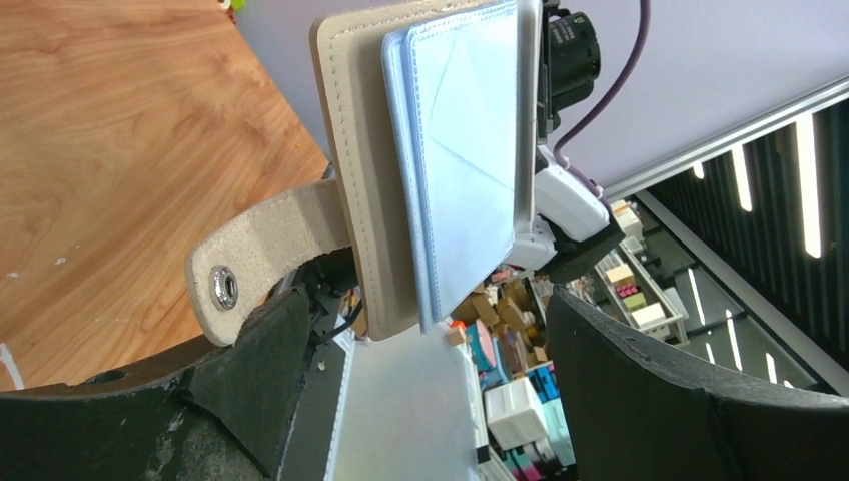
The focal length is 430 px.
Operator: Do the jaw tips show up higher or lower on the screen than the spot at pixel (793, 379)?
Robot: higher
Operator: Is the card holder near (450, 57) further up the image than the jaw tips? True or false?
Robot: true
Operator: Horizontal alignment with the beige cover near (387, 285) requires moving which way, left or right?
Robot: left
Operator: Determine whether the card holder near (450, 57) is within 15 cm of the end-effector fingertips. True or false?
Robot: true
